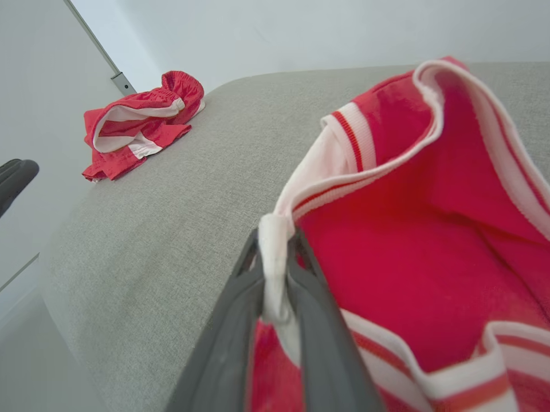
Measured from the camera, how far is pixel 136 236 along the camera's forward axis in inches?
11.89

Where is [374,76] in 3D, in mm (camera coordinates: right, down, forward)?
(116, -151, 332)

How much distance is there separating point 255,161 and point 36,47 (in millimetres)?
914

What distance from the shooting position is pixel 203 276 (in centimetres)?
22.1

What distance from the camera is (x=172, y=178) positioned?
1.137ft

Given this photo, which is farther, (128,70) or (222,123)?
(128,70)

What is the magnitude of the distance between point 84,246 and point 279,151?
270mm

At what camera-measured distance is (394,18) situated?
1.527 feet

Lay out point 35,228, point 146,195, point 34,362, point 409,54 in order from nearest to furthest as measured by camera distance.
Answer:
1. point 146,195
2. point 409,54
3. point 34,362
4. point 35,228

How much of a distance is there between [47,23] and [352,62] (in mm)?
853

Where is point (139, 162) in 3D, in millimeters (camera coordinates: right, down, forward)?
(-200, -64, 427)

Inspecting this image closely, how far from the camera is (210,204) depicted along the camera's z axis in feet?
0.90

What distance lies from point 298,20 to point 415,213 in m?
0.55

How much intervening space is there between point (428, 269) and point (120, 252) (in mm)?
291

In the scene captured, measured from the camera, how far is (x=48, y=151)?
0.89 metres

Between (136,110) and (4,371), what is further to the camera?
(4,371)

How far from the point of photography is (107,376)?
0.21 metres

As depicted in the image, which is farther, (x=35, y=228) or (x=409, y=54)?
(x=35, y=228)

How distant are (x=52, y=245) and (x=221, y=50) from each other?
0.62 metres

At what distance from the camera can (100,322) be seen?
251mm

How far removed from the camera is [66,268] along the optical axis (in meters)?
0.34

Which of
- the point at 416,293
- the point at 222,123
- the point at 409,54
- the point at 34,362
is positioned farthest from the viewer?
the point at 34,362

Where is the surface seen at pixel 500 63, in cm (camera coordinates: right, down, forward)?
(22.4, -14.3, 27.1)
